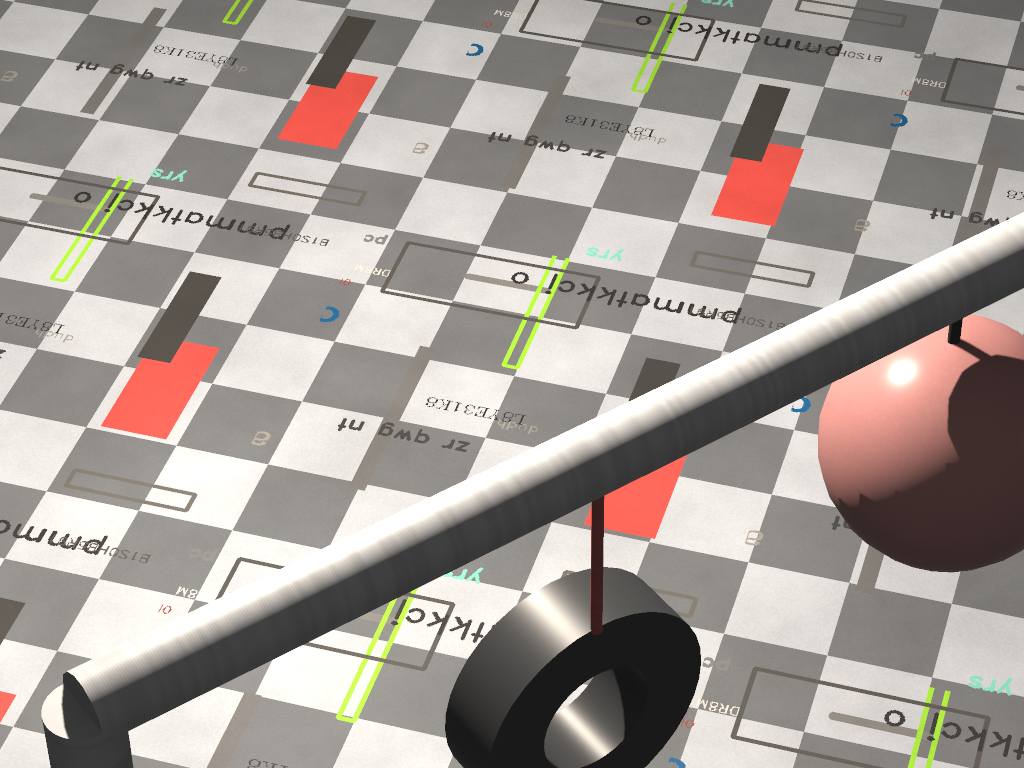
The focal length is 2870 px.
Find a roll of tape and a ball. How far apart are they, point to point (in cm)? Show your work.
Roll of tape: pixel (560, 658), depth ≈ 69.3 cm
Ball: pixel (932, 449), depth ≈ 70.6 cm
Gap in the image plane ≈ 10.5 cm
Depth gap = 70.6 − 69.3 = 1.3 cm
Total distance = √(gap in the image plane² + depth gap²) = √(10.5² + 1.3²) = 10.6 cm
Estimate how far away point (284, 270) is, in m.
1.076
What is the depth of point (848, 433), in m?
0.720
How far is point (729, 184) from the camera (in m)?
1.113
